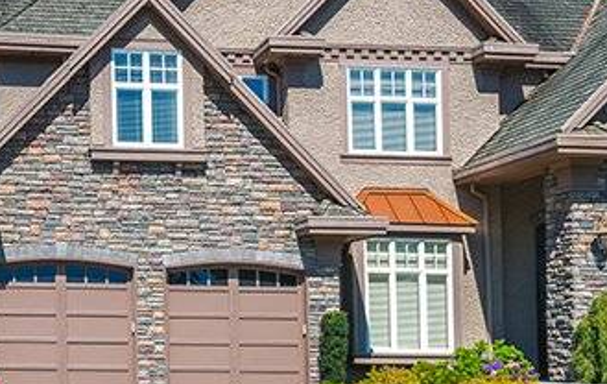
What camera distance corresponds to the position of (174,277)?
85.9 feet

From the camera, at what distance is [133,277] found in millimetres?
25880

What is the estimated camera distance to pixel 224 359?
26.3 metres

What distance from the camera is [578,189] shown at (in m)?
25.5

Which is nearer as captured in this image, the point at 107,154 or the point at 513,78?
the point at 107,154

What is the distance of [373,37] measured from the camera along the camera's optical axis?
29421mm

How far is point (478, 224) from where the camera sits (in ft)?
96.6

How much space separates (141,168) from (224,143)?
145 centimetres

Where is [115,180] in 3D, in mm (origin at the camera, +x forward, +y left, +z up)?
(25768, 3111, 199)

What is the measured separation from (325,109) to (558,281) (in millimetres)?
5842

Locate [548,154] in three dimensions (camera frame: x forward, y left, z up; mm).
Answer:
(25490, -3999, 619)

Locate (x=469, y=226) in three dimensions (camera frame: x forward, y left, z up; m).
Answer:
(28.28, -3.00, -0.61)

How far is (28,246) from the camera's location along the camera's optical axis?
997 inches

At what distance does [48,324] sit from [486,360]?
7346 mm

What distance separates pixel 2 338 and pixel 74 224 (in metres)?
2.18

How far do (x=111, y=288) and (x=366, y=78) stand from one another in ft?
22.3

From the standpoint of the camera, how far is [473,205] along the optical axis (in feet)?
97.1

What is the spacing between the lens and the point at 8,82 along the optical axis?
94.5 feet

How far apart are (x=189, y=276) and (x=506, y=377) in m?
5.50
